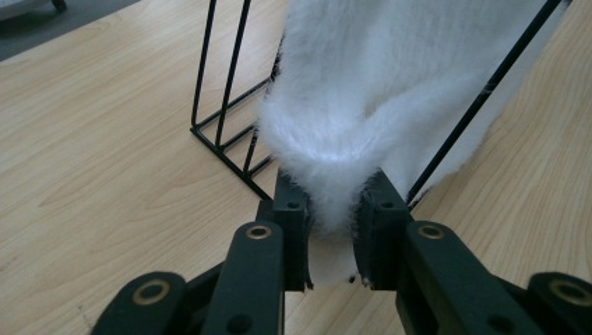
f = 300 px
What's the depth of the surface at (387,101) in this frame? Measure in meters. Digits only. 0.098
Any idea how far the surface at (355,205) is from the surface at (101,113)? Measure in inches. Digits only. 9.7
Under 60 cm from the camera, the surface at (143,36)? yes
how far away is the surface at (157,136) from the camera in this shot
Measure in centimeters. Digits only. 23.5
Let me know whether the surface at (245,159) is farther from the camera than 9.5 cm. yes
